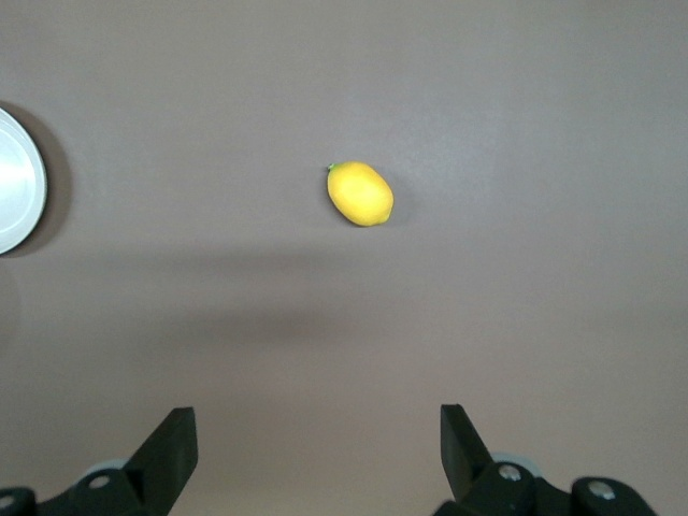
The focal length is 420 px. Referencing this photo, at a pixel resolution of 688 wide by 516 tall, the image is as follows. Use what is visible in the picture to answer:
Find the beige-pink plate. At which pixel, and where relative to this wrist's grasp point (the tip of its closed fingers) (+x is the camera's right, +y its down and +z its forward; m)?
(16, 177), offset (-0.399, -0.161, 0.348)

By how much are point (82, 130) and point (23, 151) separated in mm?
73

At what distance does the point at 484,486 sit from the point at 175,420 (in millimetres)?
96

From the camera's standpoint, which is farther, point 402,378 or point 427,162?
point 402,378

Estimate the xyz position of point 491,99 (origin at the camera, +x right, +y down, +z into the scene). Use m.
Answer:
(0.178, -0.197, 0.508)

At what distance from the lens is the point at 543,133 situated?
0.513 metres

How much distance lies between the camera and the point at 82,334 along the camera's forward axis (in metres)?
0.548

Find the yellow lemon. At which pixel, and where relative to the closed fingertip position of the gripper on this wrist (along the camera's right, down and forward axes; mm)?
(360, 194), offset (27, -134, 308)

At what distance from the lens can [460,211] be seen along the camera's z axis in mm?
526

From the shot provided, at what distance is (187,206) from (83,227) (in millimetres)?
139

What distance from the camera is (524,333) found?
545 mm

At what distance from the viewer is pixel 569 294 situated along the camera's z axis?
538 mm

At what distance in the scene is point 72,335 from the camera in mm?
548

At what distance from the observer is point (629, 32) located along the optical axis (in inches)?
19.53

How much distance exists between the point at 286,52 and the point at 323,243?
0.778 ft

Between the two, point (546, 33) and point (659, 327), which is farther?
point (659, 327)

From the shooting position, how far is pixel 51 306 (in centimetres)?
54.3

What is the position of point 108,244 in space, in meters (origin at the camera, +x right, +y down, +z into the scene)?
(-0.307, -0.020, 0.532)
